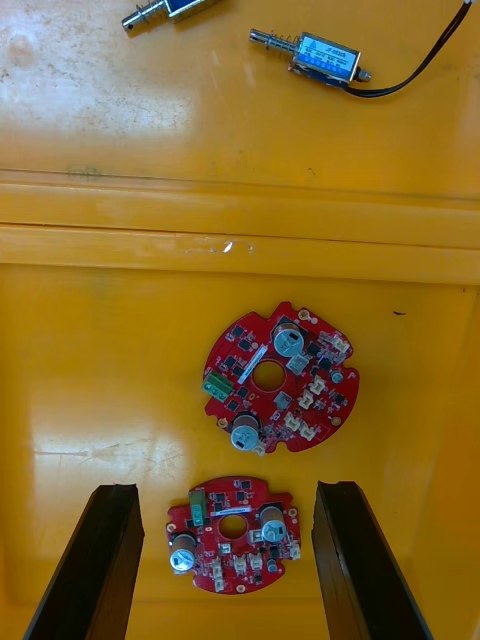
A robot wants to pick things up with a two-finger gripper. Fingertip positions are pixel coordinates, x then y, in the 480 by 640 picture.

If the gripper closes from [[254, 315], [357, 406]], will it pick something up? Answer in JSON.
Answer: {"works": true}

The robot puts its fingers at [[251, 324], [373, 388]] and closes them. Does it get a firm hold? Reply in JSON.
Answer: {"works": true}

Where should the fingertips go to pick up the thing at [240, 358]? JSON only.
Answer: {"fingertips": [[230, 326], [236, 455]]}

